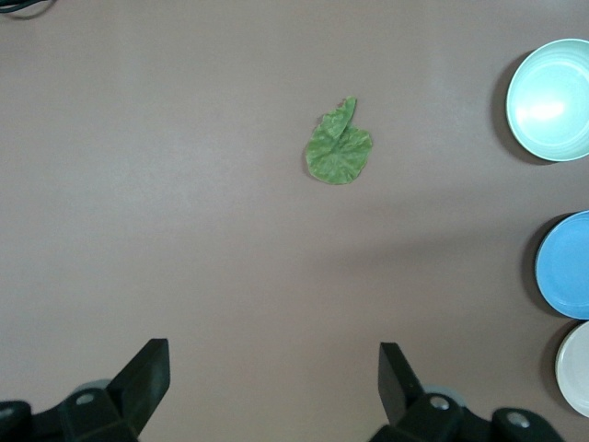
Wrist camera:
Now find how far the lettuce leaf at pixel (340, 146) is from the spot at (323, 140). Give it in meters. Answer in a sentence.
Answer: The segment joining the spot at (323, 140) and the lettuce leaf at pixel (340, 146) has a length of 0.03 m.
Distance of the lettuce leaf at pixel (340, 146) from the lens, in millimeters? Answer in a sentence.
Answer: The estimated depth of the lettuce leaf at pixel (340, 146) from the camera is 619 mm.
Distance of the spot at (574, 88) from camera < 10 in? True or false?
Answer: false
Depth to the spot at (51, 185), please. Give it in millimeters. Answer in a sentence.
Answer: The spot at (51, 185) appears at a camera distance of 623 mm.
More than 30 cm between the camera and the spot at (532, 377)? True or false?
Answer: true
